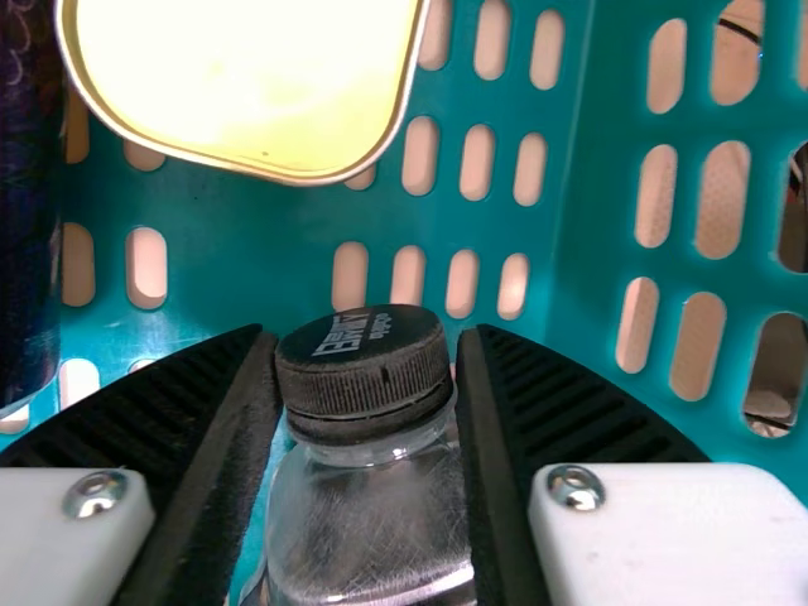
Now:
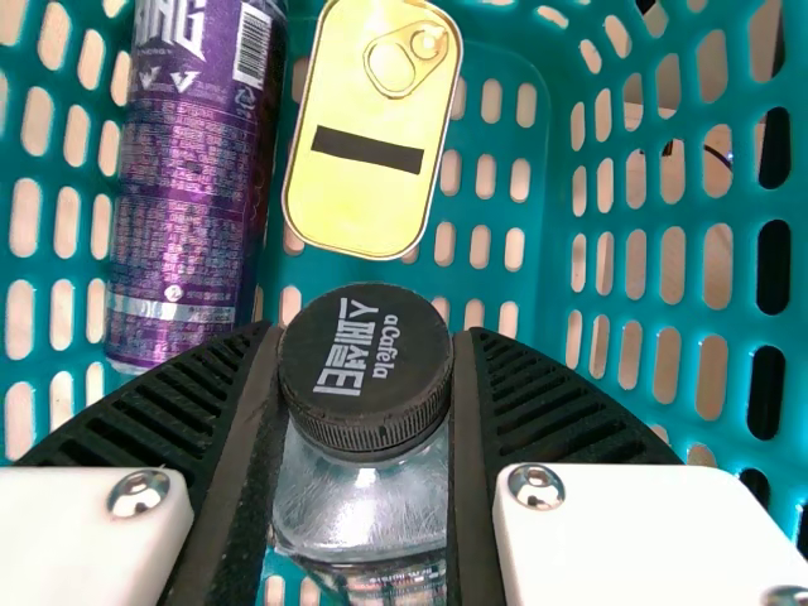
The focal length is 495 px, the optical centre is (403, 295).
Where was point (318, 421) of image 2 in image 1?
moved
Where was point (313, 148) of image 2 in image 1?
out of view
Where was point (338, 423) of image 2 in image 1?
moved
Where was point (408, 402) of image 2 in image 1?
moved
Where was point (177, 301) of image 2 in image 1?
out of view
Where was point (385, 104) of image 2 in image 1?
out of view
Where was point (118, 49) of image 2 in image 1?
out of view
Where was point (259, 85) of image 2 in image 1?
out of view
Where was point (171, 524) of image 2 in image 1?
on the gripper
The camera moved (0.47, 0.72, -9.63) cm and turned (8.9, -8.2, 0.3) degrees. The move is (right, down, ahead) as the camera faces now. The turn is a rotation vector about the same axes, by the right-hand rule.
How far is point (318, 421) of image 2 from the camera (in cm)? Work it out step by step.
Match in image 1: it moved, so can't triangulate
Depth by eye ≈ 9.8 cm
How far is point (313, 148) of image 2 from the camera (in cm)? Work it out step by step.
Match in image 1: out of view, so can't triangulate
Depth by eye ≈ 17.6 cm
